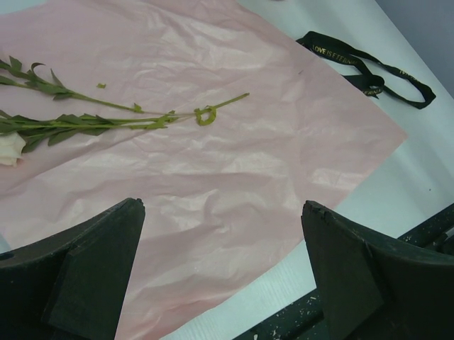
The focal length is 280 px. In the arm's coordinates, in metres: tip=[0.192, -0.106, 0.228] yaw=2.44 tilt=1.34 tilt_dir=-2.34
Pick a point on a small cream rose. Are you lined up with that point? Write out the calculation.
Small cream rose: pixel (11, 143)
Where the gripper would land if lowered vertically: (177, 261)
Gap right in the picture ≈ -0.201 m
Gap up in the picture ≈ 0.122 m
Picture right, in the arm's axes = (cos(yaw), sin(yaw)) = (cos(2.44), sin(2.44)) = (-0.764, 0.645)
Picture up, in the arm's axes = (-sin(yaw), cos(yaw)) = (-0.645, -0.764)
Move = gap right × picture right + gap up × picture up = -0.201 × (-0.764, 0.645) + 0.122 × (-0.645, -0.764) = (0.075, -0.223) m
Target = tip + move = (0.192, -0.106) + (0.075, -0.223) = (0.267, -0.329) m
Length of the move = √(0.075² + (-0.223)²) = 0.235 m
Lined up (within 0.02 m)? 0.235 ≥ 0.02, so no
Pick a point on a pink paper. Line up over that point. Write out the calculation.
Pink paper: pixel (223, 187)
Where the gripper would land if lowered vertically: (177, 261)
Gap right in the picture ≈ 0.057 m
Gap up in the picture ≈ 0.103 m
Picture right, in the arm's axes = (cos(yaw), sin(yaw)) = (cos(2.44), sin(2.44)) = (-0.764, 0.645)
Picture up, in the arm's axes = (-sin(yaw), cos(yaw)) = (-0.645, -0.764)
Move = gap right × picture right + gap up × picture up = 0.057 × (-0.764, 0.645) + 0.103 × (-0.645, -0.764) = (-0.110, -0.042) m
Target = tip + move = (0.192, -0.106) + (-0.110, -0.042) = (0.082, -0.148) m
Length of the move = √((-0.110)² + (-0.042)²) = 0.118 m
Lined up before moving (within 0.02 m)? 0.118 ≥ 0.02, so no
